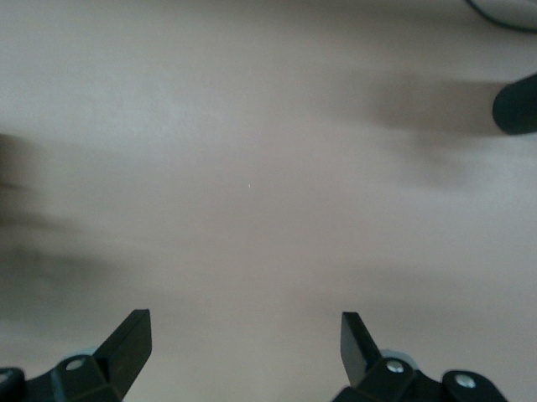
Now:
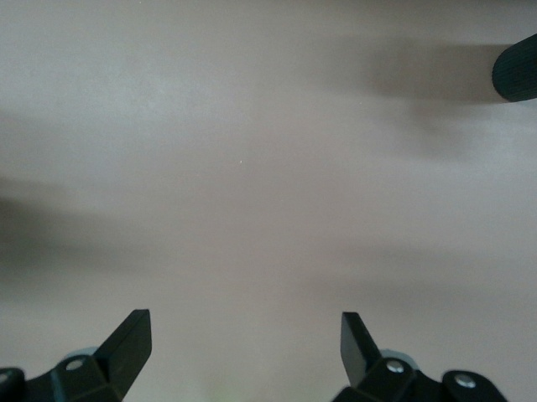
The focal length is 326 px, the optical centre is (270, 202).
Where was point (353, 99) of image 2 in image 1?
[360, 128]
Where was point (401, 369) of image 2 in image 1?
on the gripper
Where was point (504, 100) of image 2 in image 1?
[504, 134]
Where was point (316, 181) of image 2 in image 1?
[322, 206]
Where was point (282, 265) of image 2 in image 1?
[286, 288]
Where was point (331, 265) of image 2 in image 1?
[335, 290]
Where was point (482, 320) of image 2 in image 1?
[485, 349]
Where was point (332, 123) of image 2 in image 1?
[339, 151]
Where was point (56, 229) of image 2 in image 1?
[63, 246]
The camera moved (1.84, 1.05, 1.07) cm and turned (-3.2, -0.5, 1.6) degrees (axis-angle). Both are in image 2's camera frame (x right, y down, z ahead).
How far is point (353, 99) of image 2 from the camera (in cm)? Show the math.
Same point in image 1: (360, 128)
Lens distortion: small
With the camera's turn undone = (360, 128) rotated by (3.2, 0.5, -1.6) degrees = (362, 106)
Parallax in x = 362 - 353 = 9 px, too small to triangulate
Estimated depth ≈ 56.7 cm
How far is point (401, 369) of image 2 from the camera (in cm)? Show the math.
Same point in image 1: it moves with the camera, so can't triangulate
Estimated depth ≈ 10.2 cm
